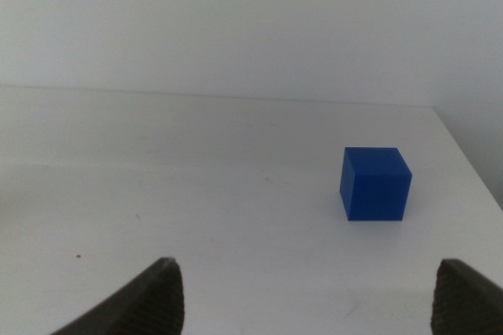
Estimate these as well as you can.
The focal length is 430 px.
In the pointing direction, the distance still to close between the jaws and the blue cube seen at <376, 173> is 25.6 cm.
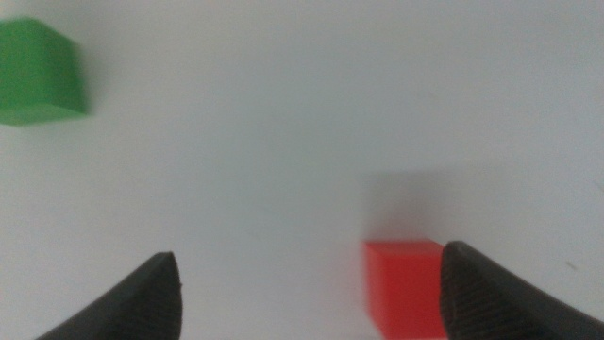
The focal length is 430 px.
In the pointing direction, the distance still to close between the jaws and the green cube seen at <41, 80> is 15.2 cm.
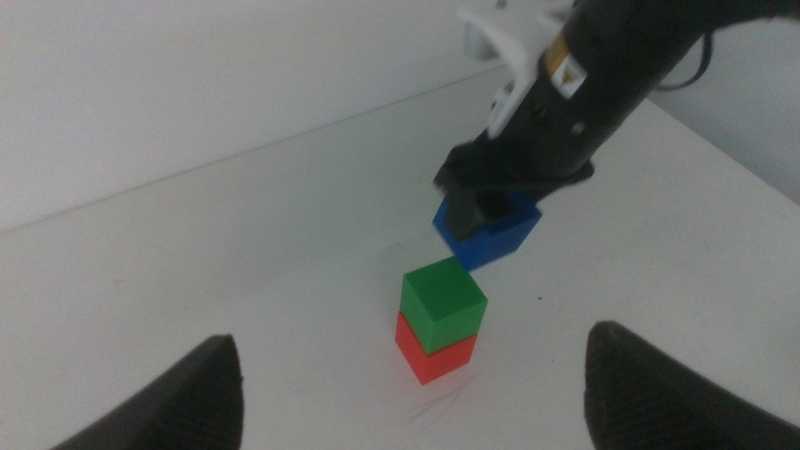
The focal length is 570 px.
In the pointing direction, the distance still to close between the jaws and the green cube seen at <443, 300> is 28.9 cm.
